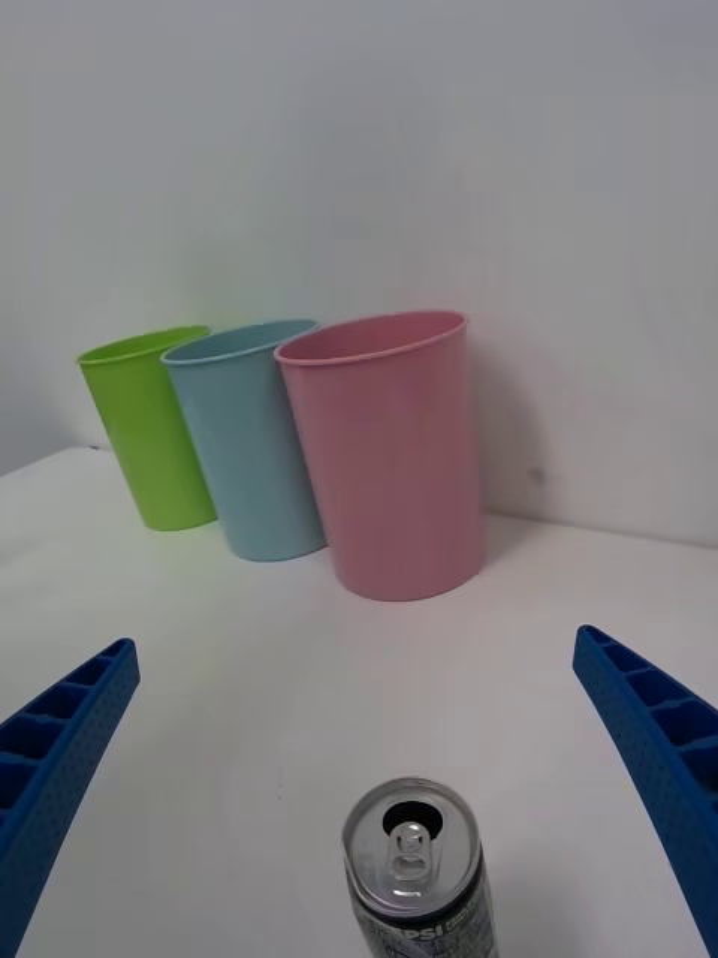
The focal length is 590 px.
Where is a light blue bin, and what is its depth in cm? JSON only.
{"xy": [240, 421], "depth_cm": 54.7}
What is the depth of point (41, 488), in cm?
96.5
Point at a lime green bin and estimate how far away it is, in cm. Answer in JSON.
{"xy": [130, 391], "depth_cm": 65.2}
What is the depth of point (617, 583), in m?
0.487
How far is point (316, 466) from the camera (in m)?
0.496
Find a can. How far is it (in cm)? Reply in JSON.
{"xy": [412, 865], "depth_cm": 21.1}
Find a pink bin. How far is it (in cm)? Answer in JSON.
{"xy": [388, 437], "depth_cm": 45.0}
